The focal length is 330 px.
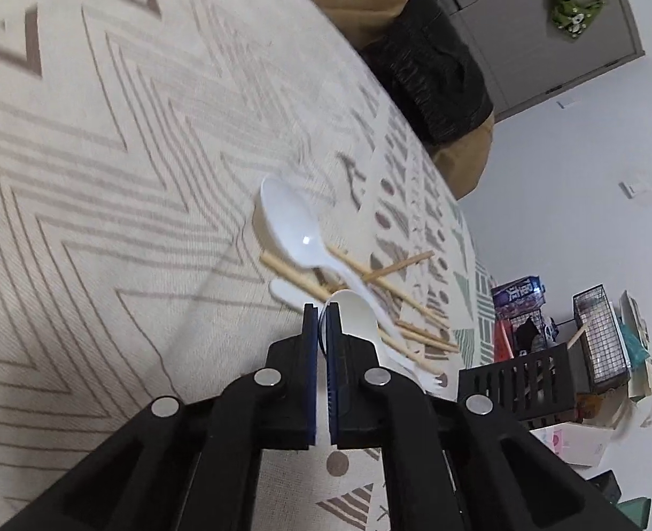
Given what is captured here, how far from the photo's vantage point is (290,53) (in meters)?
0.233

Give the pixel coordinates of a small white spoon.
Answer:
[357, 316]

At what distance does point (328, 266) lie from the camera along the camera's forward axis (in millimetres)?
180

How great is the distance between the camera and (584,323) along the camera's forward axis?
628mm

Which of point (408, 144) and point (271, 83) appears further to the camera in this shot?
point (408, 144)

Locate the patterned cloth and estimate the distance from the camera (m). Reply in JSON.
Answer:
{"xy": [78, 166], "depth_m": 0.089}

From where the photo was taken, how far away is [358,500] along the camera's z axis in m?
0.151

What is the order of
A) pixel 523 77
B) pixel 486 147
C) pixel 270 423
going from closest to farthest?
pixel 270 423
pixel 486 147
pixel 523 77

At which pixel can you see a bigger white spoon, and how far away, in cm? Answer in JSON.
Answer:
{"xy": [289, 230], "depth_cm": 16.2}

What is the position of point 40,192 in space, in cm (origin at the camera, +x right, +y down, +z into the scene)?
(-9.4, -2.1, 7.6)

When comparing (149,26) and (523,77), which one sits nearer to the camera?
(149,26)

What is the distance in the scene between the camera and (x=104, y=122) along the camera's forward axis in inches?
3.92

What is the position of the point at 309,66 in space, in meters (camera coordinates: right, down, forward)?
(-0.014, -0.175, 0.252)

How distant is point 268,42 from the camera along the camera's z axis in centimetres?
21.1

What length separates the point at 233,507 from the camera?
4.5 cm

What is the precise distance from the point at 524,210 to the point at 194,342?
4.431 feet

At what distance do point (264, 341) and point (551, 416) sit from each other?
0.919ft

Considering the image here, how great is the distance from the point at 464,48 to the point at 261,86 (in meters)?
0.546

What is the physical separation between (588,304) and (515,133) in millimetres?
1115

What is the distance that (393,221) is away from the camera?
28.3 centimetres
